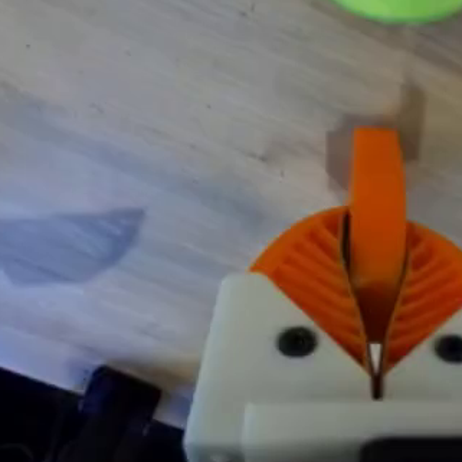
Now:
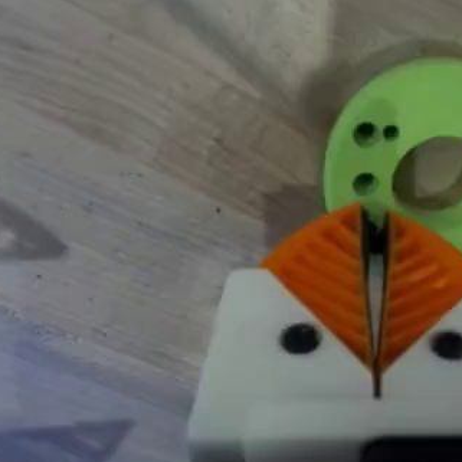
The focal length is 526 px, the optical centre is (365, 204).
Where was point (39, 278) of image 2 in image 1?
[30, 47]
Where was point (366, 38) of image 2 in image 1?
out of view
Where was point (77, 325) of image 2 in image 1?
[74, 98]
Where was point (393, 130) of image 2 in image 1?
out of view
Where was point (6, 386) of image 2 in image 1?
[28, 163]
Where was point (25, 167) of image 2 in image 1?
out of view
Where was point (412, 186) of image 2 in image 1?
out of view
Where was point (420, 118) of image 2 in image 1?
out of view
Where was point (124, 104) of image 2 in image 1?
out of view
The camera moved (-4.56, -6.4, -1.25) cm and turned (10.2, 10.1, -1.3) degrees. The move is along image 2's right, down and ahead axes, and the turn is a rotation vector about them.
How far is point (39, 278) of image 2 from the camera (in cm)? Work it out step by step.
Match in image 1: (30, 47)
Lens distortion: small
Corrected for the turn = (30, 47) rotated by (-10.2, -10.1, 1.3) degrees = (-97, 121)
Shift in y = 121 - 278 = -157 px
Pixels from centre = 121 - 204 = -83 px
Depth = (focal length × move down - pixels from centre × move ahead) / shift = (526 × (-6.4) - (-83) × (-1.25)) / (-157) = (-3366.4 - 103.75) / (-157) = -3470.15 / (-157) = 22.1 cm
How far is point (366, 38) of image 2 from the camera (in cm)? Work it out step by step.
Match in image 1: out of view, so can't triangulate
Estimated depth ≈ 19.4 cm
